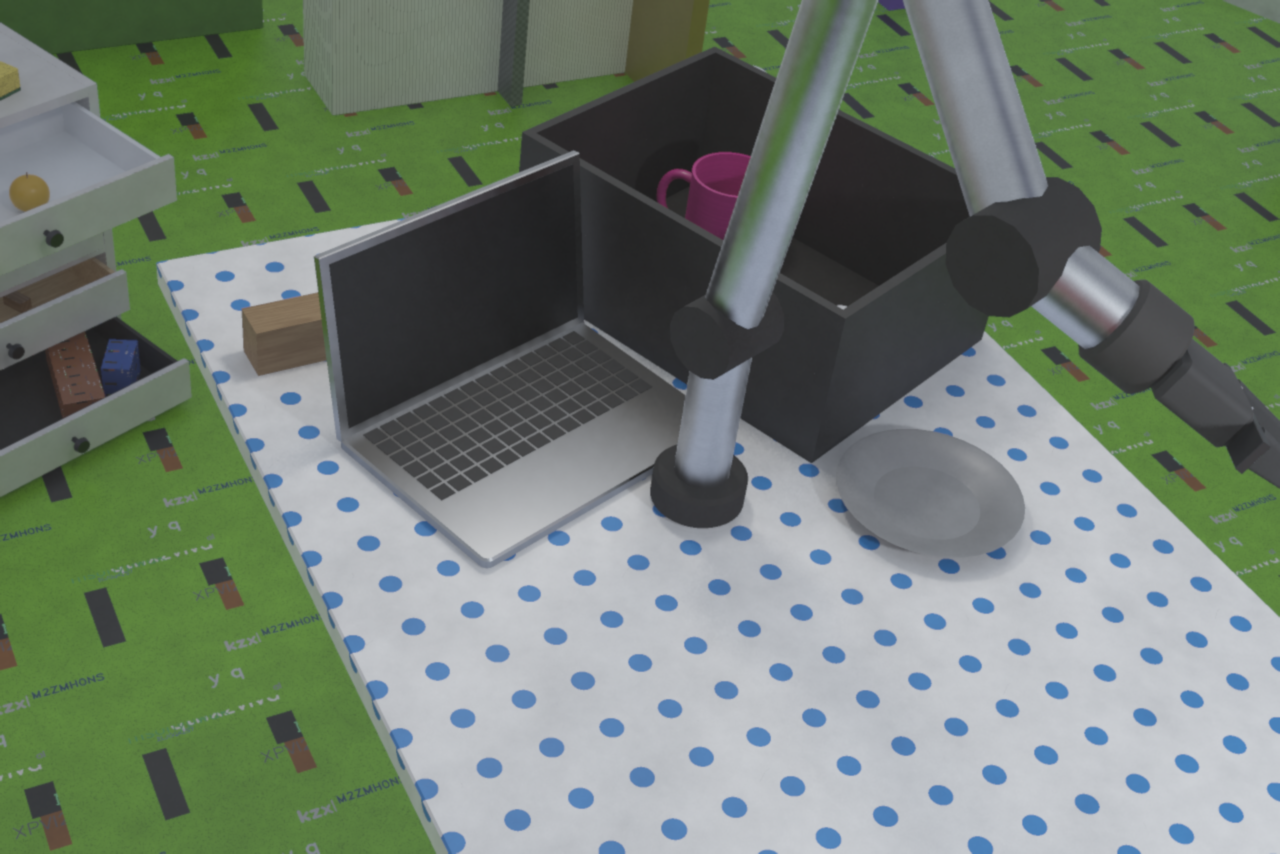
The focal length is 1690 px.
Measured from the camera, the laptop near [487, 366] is 1.62 metres away.
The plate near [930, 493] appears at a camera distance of 1.57 metres.
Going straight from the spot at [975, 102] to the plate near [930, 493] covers 0.60 metres.
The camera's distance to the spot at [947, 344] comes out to 1.70 metres.
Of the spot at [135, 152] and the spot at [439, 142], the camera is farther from the spot at [439, 142].
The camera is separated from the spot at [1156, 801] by 1.32 metres.
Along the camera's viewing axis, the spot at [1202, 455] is 3.20 metres out.
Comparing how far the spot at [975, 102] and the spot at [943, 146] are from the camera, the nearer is the spot at [975, 102].
